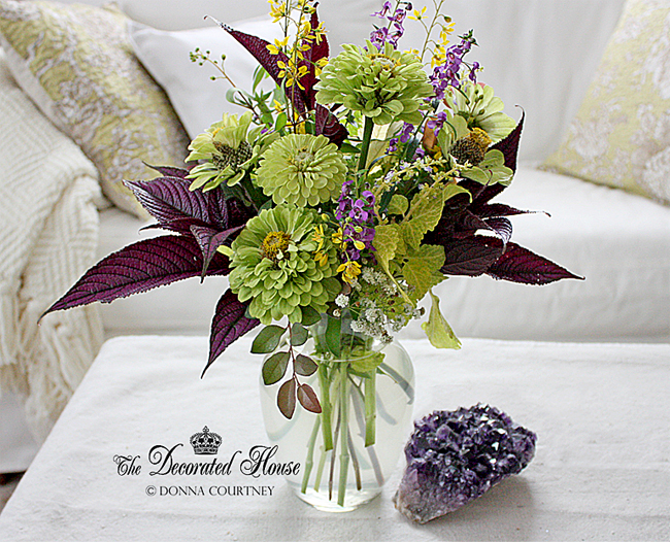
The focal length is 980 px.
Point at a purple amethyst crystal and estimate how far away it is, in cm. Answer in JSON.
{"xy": [460, 460], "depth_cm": 84.5}
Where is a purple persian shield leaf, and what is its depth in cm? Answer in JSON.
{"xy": [140, 270], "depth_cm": 73.4}
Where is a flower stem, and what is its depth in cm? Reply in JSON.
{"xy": [343, 433], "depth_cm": 80.9}
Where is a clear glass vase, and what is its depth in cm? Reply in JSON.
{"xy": [345, 416], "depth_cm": 80.4}
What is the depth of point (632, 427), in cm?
96.4
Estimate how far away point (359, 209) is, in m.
0.68
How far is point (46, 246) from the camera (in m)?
1.43
